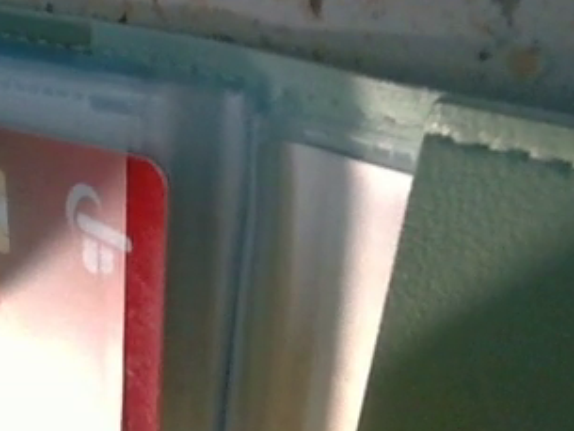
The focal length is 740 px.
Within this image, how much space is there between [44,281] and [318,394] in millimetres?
35

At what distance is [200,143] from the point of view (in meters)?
0.075

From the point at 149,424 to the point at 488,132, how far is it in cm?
4.9

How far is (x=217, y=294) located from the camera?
3.15 inches

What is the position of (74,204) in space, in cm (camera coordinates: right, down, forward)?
(-2.4, -0.1, 8.0)

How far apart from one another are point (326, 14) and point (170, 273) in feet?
0.101

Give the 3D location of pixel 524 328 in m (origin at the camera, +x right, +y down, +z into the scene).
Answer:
(0.021, 0.010, 0.068)

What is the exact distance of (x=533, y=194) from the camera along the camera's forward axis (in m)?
0.065

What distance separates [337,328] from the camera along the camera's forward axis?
3.08 inches

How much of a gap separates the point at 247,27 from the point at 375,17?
0.046 ft

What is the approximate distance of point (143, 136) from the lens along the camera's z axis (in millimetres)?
76

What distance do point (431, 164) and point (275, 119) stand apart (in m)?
0.017

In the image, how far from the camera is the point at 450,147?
0.068m

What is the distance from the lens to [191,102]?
0.244ft

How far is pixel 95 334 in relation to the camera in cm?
8.4

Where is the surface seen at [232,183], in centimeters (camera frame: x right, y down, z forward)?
(-0.6, -0.3, 7.6)

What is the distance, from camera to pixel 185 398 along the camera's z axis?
0.084m
